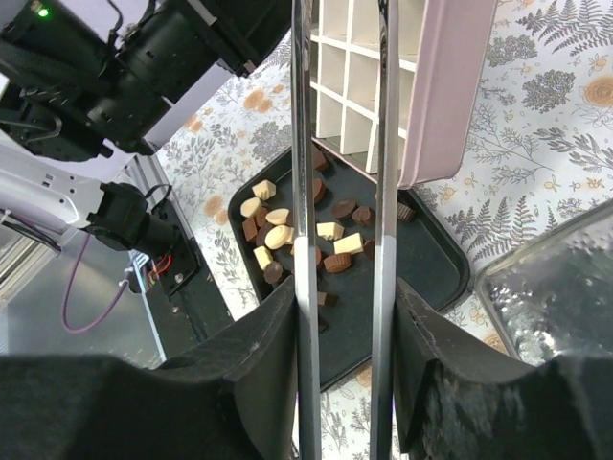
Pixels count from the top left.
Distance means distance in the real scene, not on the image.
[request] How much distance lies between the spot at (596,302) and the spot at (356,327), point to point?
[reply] 24.6 cm
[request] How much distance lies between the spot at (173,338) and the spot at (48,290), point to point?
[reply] 41.8 cm
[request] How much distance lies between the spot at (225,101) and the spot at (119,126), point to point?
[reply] 52.0 cm
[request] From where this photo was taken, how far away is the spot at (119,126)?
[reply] 34.3 cm
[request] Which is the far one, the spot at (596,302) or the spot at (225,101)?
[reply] the spot at (225,101)
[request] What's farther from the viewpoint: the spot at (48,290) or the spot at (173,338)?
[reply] the spot at (48,290)
